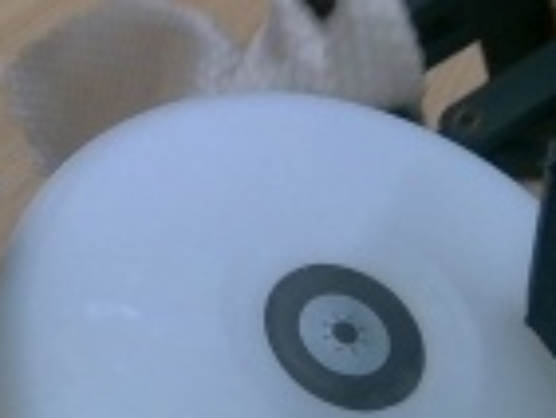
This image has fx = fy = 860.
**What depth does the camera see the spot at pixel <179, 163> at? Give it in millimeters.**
97mm.

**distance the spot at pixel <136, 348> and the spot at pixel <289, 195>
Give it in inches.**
1.1in.

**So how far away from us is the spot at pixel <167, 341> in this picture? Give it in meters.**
0.083m.

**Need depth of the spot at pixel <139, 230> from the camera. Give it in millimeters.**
90mm.

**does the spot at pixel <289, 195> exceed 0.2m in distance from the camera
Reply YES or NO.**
NO.

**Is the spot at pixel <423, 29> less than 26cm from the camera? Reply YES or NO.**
YES.

